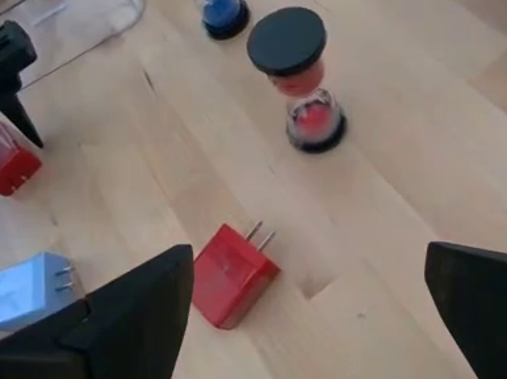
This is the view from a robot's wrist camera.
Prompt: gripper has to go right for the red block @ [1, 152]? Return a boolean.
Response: false

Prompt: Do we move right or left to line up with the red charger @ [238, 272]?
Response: The answer is left.

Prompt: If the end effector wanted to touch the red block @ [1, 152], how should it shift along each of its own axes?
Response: Go 10.2 in left, 1.8 in down and 10.9 in forward.

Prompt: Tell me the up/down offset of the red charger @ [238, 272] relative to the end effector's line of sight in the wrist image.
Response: Estimate: 3.6 in down.

